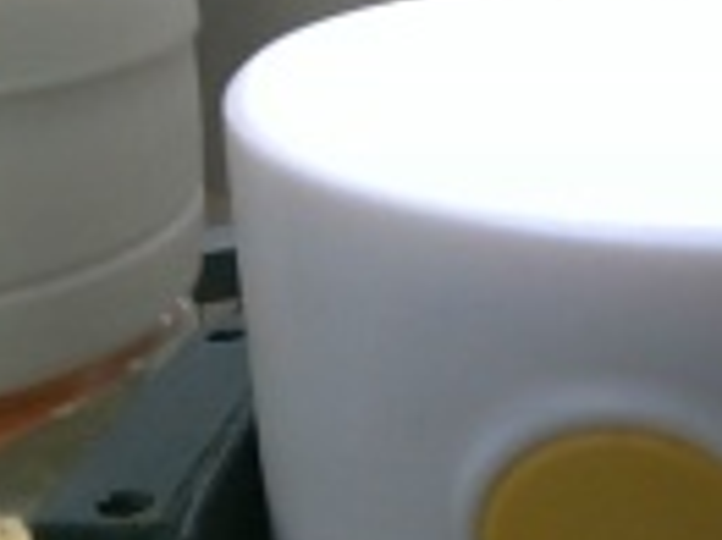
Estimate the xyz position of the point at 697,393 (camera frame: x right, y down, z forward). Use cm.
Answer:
(1.6, 0.6, 5.4)

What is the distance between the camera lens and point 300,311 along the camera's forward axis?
0.07 m

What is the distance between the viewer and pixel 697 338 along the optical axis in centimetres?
5.4

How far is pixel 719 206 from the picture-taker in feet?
0.18

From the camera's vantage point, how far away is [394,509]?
0.07 m

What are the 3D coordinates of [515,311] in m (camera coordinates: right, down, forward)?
(0.007, 0.002, 0.057)

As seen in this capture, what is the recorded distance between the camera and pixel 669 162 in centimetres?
5.8

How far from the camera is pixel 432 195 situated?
0.06 metres

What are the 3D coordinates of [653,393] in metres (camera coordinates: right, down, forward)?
(0.014, 0.006, 0.055)

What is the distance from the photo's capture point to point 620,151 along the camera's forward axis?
0.198ft

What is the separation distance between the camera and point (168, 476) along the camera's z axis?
0.259ft

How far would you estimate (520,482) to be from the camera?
0.06 metres
